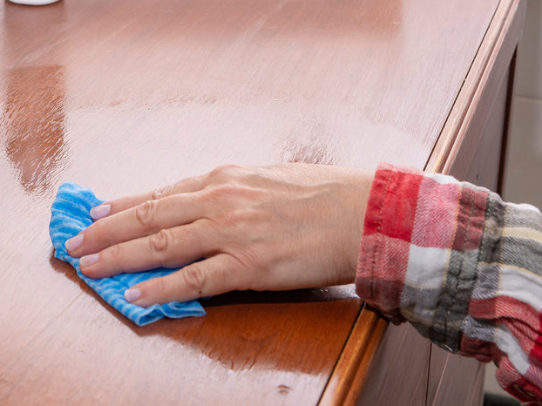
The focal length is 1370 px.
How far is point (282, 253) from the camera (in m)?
0.789
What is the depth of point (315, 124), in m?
0.946
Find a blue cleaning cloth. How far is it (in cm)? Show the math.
Pixel: (118, 284)
Edges: (55, 200), (159, 316)
Apparent size = sqrt((159 - 55)^2 + (316 - 200)^2) = 156 px
Physical size ≈ 9.3 cm
Depth = focal length * physical size / apparent size = 1370 * 9.3 / 156 = 81.7 cm
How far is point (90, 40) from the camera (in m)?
1.071
